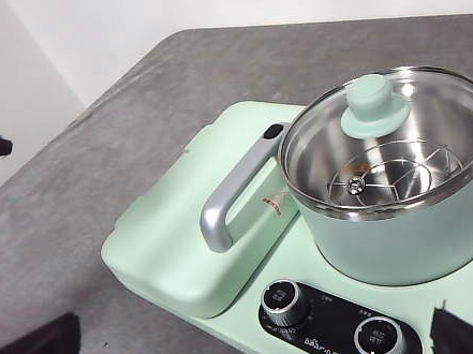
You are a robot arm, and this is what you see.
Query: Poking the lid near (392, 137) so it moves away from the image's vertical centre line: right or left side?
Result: left
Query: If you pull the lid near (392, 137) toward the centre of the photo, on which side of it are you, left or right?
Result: left
